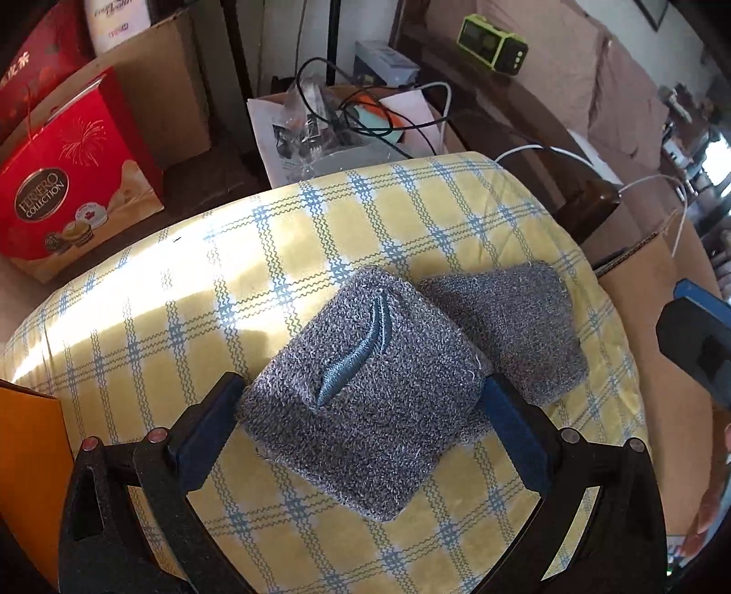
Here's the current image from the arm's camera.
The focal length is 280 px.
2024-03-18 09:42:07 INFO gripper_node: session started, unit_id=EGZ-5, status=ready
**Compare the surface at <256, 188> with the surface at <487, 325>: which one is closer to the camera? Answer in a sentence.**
The surface at <487, 325> is in front.

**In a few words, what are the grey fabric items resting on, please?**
A yellow and blue checked cloth

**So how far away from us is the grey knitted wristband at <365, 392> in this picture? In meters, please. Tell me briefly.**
Depth: 0.094 meters.

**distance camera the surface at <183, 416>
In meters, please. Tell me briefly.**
Estimated at 0.073 meters.

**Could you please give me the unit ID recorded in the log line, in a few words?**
The unit ID is EGZ-5

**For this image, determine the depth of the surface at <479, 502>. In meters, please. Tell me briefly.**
Depth: 0.098 meters.

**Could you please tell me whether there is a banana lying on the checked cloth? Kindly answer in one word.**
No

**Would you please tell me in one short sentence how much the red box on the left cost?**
I'm afraid I can't tell its price from the photo.

